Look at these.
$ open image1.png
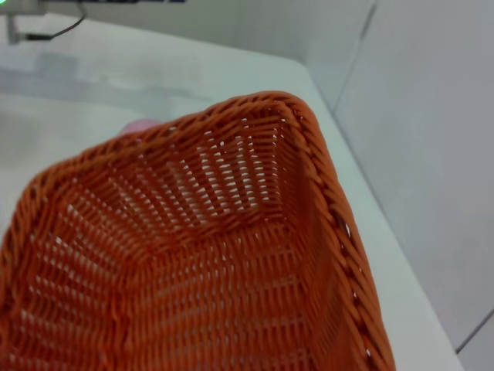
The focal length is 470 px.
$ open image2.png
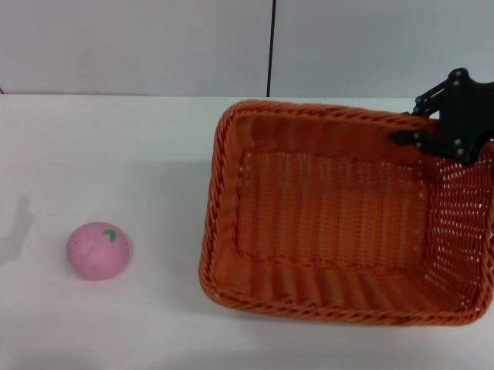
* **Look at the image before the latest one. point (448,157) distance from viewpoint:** 421 millimeters.
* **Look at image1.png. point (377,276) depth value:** 454 millimeters.
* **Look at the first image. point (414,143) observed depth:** 470 millimeters.
